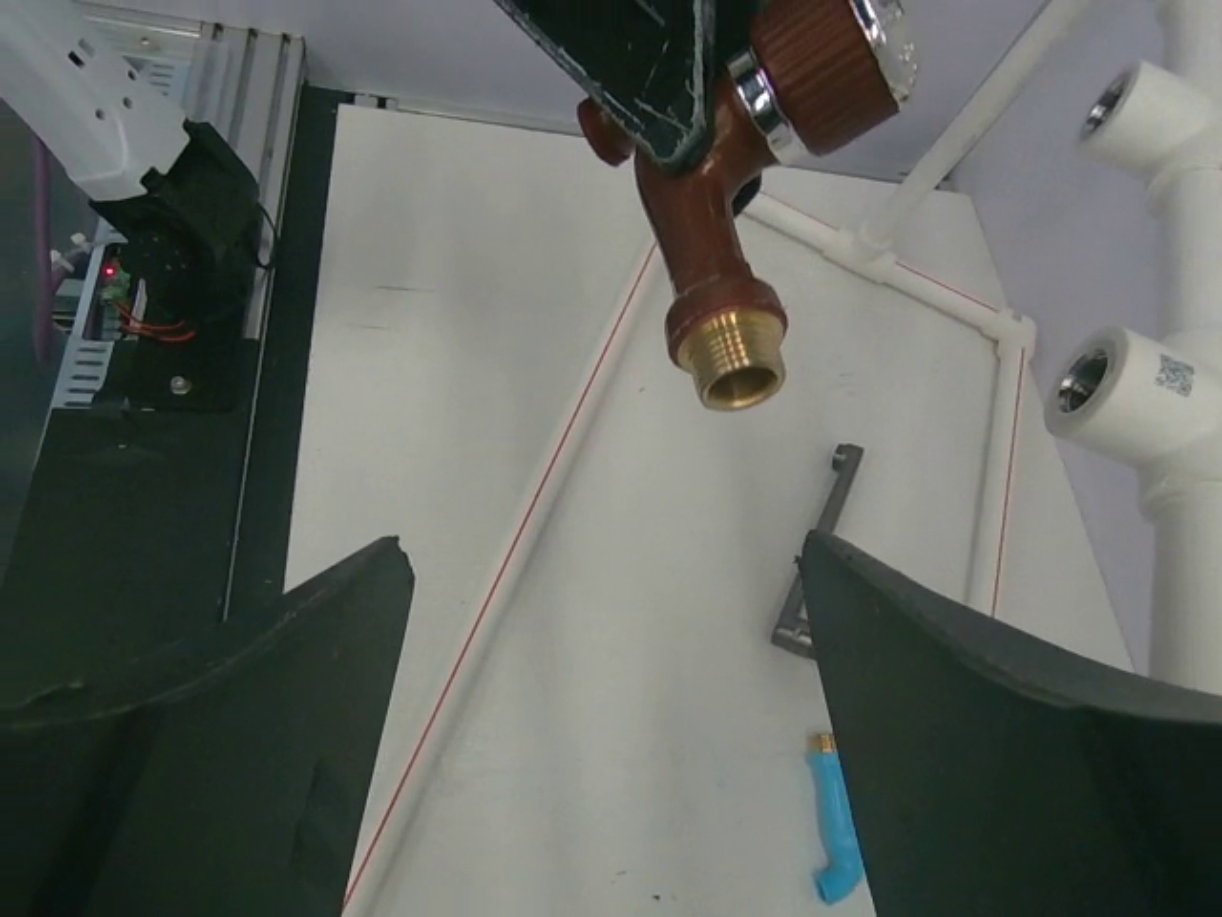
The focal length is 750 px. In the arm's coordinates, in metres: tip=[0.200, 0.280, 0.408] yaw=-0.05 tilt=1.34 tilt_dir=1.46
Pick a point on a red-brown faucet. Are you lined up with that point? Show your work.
Red-brown faucet: pixel (812, 85)
Going straight down, the gripper lands at: (461, 742)
Offset right in the image: about 0.038 m
Offset up in the image: about 0.102 m
Image right, in the arm's axes = (cos(yaw), sin(yaw)) = (cos(-0.05), sin(-0.05)) = (0.999, -0.050)
Image up, in the arm's axes = (-sin(yaw), cos(yaw)) = (0.050, 0.999)
Move = offset right * image right + offset up * image up = 0.038 * (0.999, -0.050) + 0.102 * (0.050, 0.999) = (0.043, 0.100) m
Goal = tip + move = (0.200, 0.280) + (0.043, 0.100) = (0.243, 0.380) m
Length of the move = sqrt(0.043^2 + 0.100^2) = 0.109 m
Lined up (within 0.02 m)? 0.109 >= 0.02, so no
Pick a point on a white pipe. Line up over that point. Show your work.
White pipe: pixel (417, 765)
Going straight down, the gripper lands at: (461, 742)
Offset right in the image: about -0.027 m
Offset up in the image: about -0.015 m
Image right, in the arm's axes = (cos(yaw), sin(yaw)) = (cos(-0.05), sin(-0.05)) = (0.999, -0.050)
Image up, in the arm's axes = (-sin(yaw), cos(yaw)) = (0.050, 0.999)
Move = offset right * image right + offset up * image up = -0.027 * (0.999, -0.050) + (-0.015) * (0.050, 0.999) = (-0.028, -0.014) m
Goal = tip + move = (0.200, 0.280) + (-0.028, -0.014) = (0.172, 0.266) m
Length of the move = sqrt((-0.028)^2 + (-0.014)^2) = 0.031 m
Lined up before the move (within 0.02 m)? 0.031 >= 0.02, so no
